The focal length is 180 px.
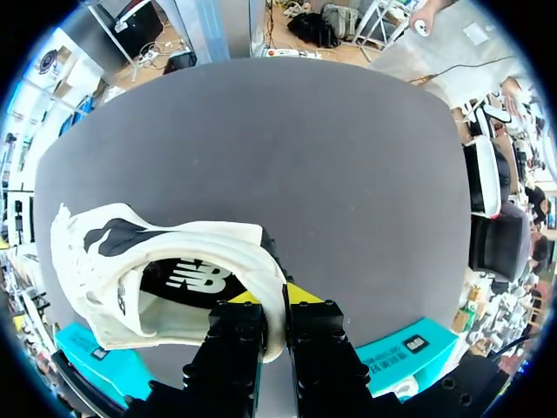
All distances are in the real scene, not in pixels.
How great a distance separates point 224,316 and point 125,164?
36.5 cm

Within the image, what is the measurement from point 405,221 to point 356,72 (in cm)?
34.7

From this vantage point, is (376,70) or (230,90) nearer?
(230,90)

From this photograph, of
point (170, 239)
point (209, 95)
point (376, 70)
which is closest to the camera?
point (170, 239)

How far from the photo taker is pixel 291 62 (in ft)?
0.945

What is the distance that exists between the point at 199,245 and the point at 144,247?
0.037 metres

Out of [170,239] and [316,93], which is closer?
[170,239]

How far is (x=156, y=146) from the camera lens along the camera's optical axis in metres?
0.271

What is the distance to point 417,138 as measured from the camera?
1.021 feet

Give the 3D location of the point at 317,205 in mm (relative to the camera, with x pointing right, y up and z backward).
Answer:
(65, 14, -293)

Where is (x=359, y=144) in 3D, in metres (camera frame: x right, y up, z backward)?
(0.152, 0.128, -0.299)

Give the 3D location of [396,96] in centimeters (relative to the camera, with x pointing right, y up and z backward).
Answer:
(29.0, 28.4, -30.7)

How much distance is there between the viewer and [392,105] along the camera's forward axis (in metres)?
0.306

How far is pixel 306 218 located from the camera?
291 millimetres

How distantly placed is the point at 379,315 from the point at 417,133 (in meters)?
0.424

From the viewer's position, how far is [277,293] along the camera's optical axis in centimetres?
9.5

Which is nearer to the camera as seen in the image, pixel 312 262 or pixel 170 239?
pixel 170 239

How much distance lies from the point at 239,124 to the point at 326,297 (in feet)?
1.105

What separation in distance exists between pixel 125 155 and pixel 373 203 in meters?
0.492

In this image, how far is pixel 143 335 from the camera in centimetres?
8.0

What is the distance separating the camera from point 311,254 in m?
0.292

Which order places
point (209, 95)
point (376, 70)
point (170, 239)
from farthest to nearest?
point (376, 70) → point (209, 95) → point (170, 239)

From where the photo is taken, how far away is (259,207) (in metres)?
0.286
